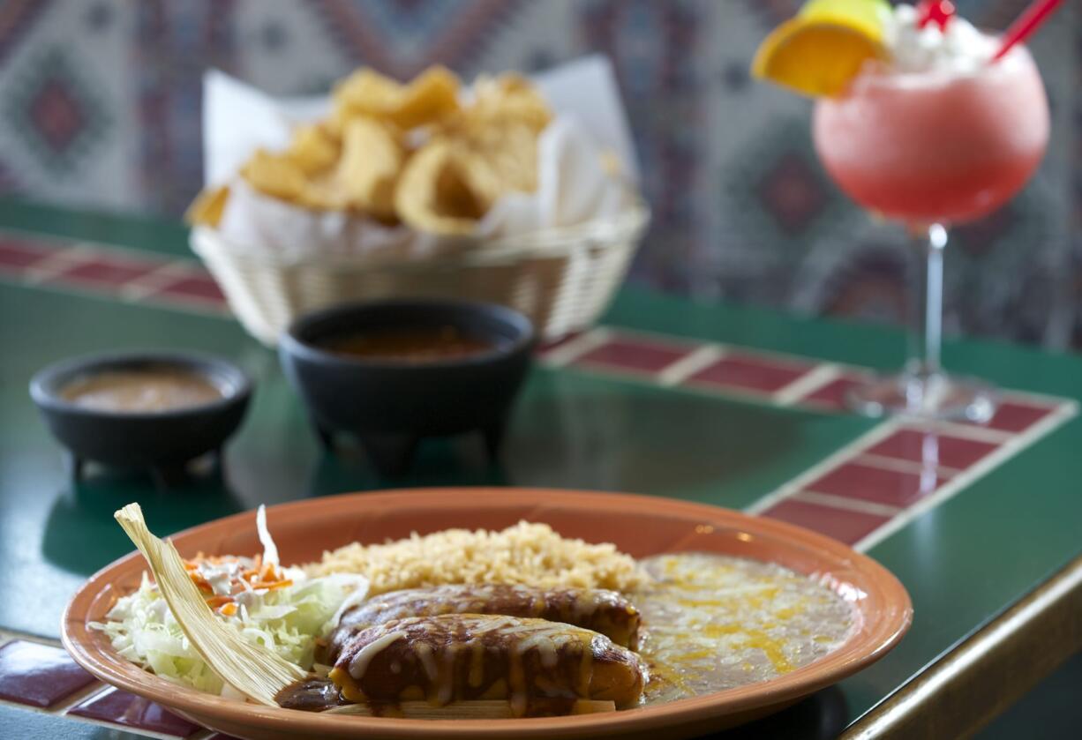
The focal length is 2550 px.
- Can u tell how long the small black bowl at (408, 384) is
[centimeters] Answer in JSON.
- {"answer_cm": 10.8}
- In terms of depth, which comes first from the camera: the white wicker basket at (470, 273) or the shredded lettuce at (251, 619)? Answer in JSON.
- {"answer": "shredded lettuce"}
- I'd like the distance from the camera to the margarita glass at (933, 189). [centimeters] Answer in JSON.
- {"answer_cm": 124.5}
- Check which is bigger: the margarita glass at (933, 189) or the food on plate at (473, 624). Answer in JSON.
- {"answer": "food on plate"}
